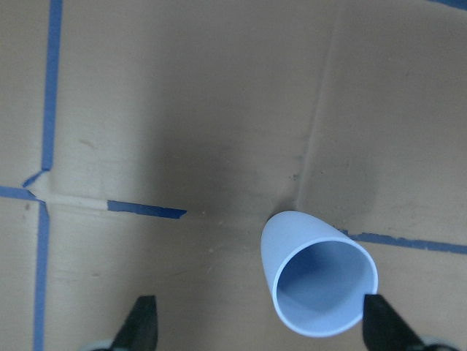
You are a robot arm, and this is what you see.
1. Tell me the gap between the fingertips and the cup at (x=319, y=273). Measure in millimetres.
180 mm.
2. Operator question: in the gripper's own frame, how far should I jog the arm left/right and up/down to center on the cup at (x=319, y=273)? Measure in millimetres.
Right: 68 mm, then down: 52 mm.
